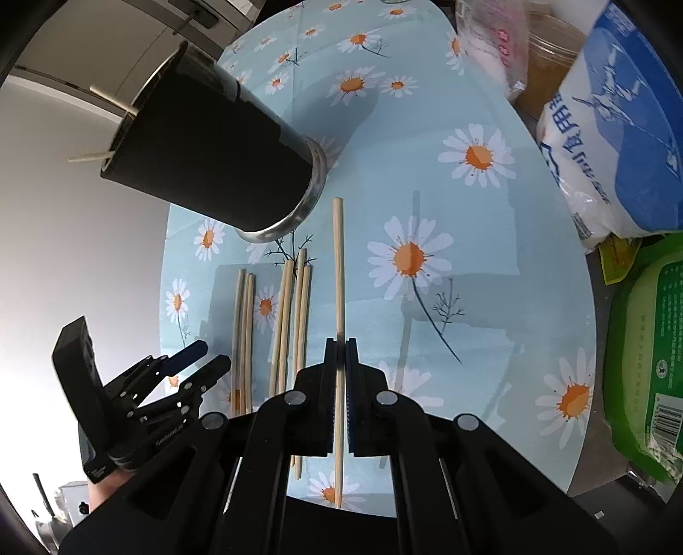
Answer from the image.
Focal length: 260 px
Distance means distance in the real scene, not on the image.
What distance is there between the spot at <149, 438> and the spot at <340, 506>? Roughly is fine. Don't use digits.
one hundred sixty-seven millimetres
The spot at <340, 506> or the spot at <366, 445>, which one's closer?
the spot at <366, 445>
In terms of distance to the camera, which is greater: the spot at <203, 135> or the spot at <295, 470>?
the spot at <295, 470>
I'd like to know which is nearer the camera: the spot at <251, 275> or the spot at <149, 438>.
the spot at <149, 438>
What's the depth of the spot at <465, 151> in this frame? Roughly is fine. Don't use digits.
one hundred sixty-eight millimetres
